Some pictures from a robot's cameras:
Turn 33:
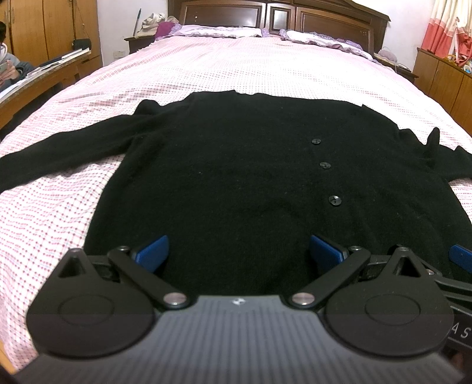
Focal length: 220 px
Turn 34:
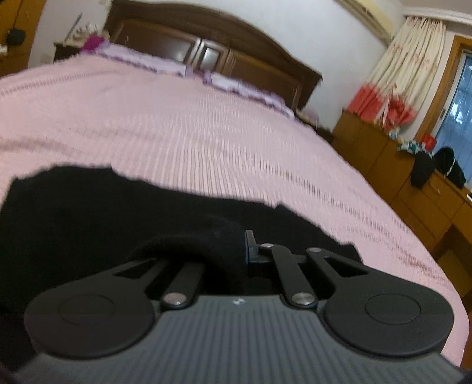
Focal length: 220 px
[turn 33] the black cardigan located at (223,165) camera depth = 0.230 m
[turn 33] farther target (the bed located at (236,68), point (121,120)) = The bed located at (236,68)
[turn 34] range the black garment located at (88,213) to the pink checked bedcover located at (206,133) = 0.338 m
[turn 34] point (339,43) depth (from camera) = 1.849 m
